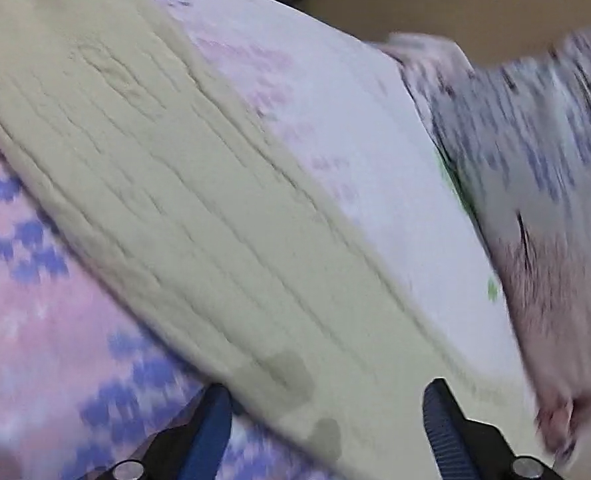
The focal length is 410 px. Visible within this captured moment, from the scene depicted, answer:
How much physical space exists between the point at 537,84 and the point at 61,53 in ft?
1.298

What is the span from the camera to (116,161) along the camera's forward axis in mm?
121

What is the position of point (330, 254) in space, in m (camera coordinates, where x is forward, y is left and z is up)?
(0.185, -0.016, -0.007)

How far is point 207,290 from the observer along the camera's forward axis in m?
0.131

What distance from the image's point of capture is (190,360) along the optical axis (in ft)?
0.389

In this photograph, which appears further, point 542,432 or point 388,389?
point 542,432

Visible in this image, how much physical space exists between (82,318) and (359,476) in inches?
5.00

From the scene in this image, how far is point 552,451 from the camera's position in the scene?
37.4 cm

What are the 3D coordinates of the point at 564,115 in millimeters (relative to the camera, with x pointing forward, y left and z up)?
(319, -250, 127)

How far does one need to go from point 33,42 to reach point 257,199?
0.107 m

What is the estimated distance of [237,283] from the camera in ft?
0.464

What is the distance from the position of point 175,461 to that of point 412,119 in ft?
1.190

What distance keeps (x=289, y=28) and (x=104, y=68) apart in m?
0.163

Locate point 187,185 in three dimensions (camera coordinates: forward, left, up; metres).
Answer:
(0.140, 0.038, 0.019)

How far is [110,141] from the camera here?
4.80 inches

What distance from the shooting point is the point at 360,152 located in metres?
0.260

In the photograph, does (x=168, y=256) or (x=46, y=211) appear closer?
(x=46, y=211)

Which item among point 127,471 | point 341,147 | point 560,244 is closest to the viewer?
point 127,471

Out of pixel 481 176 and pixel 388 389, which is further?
pixel 481 176

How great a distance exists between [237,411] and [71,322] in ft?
0.200

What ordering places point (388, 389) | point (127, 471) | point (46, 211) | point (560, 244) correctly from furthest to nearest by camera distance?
point (560, 244)
point (388, 389)
point (46, 211)
point (127, 471)

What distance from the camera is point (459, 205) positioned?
0.377m

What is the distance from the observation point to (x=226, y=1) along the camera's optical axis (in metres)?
0.212
